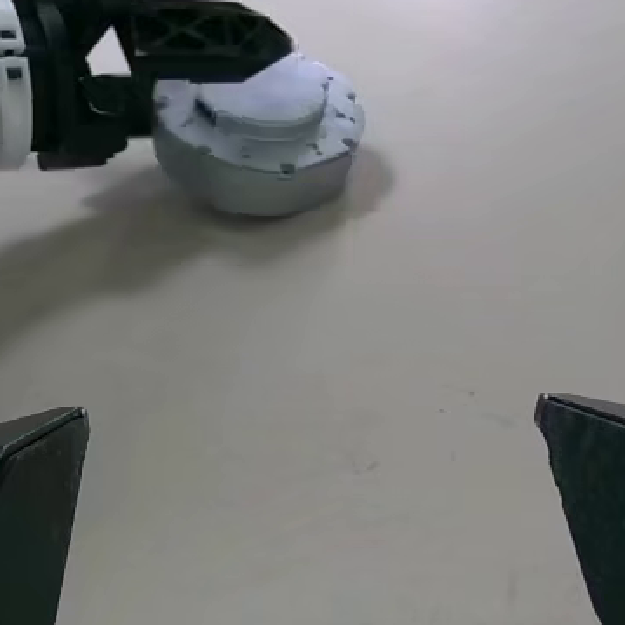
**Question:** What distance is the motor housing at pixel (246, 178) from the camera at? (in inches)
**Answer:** 10.7 inches from the camera.

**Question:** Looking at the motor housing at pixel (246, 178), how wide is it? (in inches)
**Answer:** That'd be about 2.3 inches.

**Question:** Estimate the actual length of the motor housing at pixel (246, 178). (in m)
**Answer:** Best guess, 0.090 metres.

